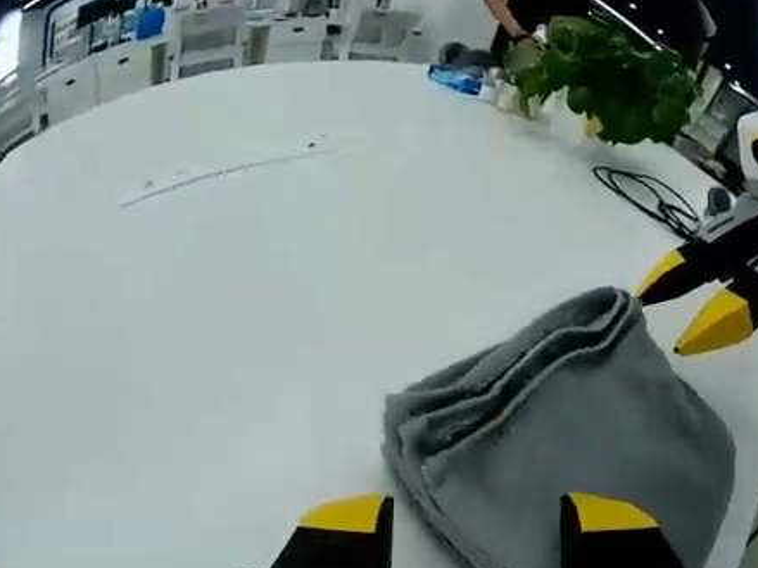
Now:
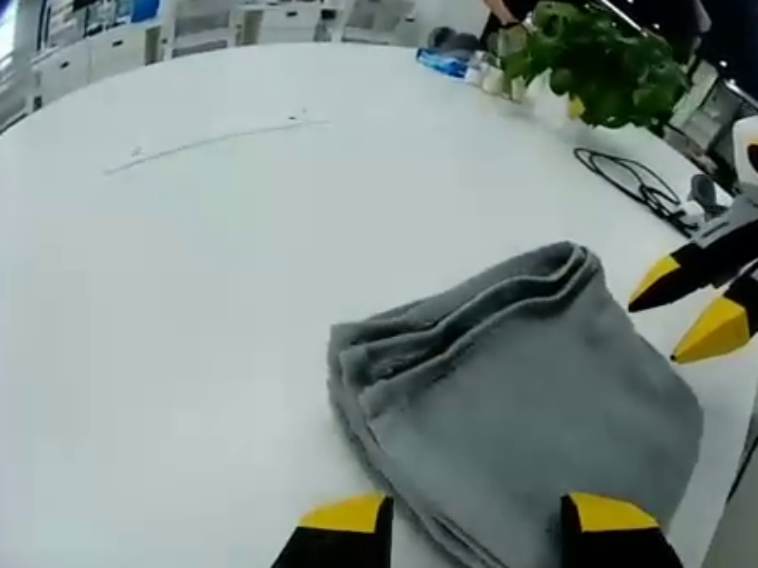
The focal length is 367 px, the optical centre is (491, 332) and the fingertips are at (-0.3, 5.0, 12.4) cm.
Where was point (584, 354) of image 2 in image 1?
[627, 400]
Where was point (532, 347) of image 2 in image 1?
[578, 397]
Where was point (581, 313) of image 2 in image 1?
[624, 360]
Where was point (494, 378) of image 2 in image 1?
[543, 431]
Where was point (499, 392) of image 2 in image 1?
[548, 443]
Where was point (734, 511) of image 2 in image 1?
out of view
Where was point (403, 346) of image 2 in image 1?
[461, 412]
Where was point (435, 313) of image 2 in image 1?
[489, 374]
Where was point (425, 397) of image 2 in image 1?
[486, 462]
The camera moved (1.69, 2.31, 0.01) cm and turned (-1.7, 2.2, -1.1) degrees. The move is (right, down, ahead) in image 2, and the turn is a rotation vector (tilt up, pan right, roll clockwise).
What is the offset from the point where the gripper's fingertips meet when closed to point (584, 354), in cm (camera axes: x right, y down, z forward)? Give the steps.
In image 1: (627, 400)
Lens distortion: too large to triangulate
Depth by eye ≈ 19.6 cm
Right of the camera = (x - centre x) × depth / focal length = (584 - 491) × 19.6 / 367 = 5.0 cm
Down from the camera = (y - centre y) × depth / focal length = (354 - 332) × 19.6 / 367 = 1.2 cm
From the fingertips = (right, down, depth) - fingertips = (5.0, 1.2, 19.6) - (-0.3, 5.0, 12.4) = (5.3, -3.8, 7.2) cm
If I closed now, would that point be between the fingertips? no
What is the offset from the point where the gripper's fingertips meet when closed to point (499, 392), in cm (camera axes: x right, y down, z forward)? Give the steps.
In image 1: (548, 443)
Lens distortion: too large to triangulate
Depth by eye ≈ 16.9 cm
Right of the camera = (x - centre x) × depth / focal length = (499 - 491) × 16.9 / 367 = 0.4 cm
Down from the camera = (y - centre y) × depth / focal length = (392 - 332) × 16.9 / 367 = 2.8 cm
From the fingertips = (right, down, depth) - fingertips = (0.4, 2.8, 16.9) - (-0.3, 5.0, 12.4) = (0.7, -2.2, 4.5) cm
If I closed now, would that point be between the fingertips? no
